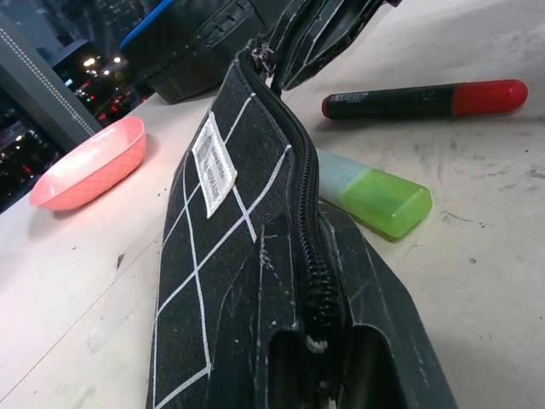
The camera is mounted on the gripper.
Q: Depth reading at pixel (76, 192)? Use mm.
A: 357
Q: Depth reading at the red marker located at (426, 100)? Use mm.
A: 194
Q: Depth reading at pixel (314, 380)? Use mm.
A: 63
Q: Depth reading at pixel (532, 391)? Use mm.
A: 85
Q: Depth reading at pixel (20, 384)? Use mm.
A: 190
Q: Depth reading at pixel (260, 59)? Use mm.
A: 170
